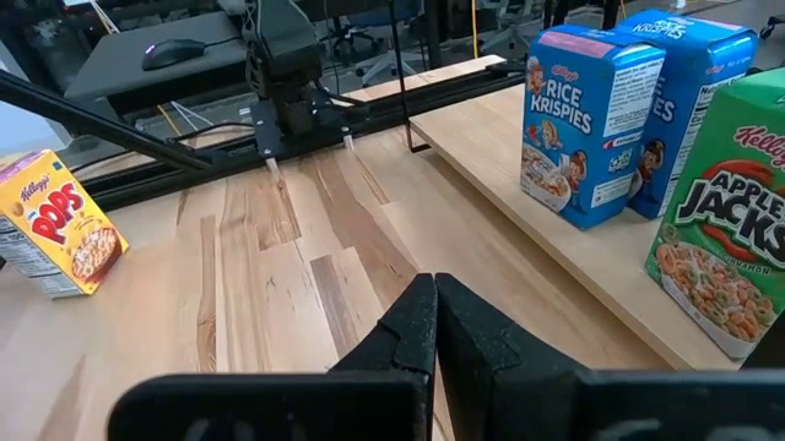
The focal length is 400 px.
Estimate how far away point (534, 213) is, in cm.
31.5
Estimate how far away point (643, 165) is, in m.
0.275
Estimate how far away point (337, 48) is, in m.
3.513
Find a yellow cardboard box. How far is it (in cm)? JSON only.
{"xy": [55, 221], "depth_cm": 35.0}
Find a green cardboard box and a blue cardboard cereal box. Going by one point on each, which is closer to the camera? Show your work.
Green cardboard box: pixel (724, 239), depth ≈ 18.9 cm
Blue cardboard cereal box: pixel (578, 123), depth ≈ 26.0 cm
Comparison: 18.9 < 26.0
Answer: green cardboard box
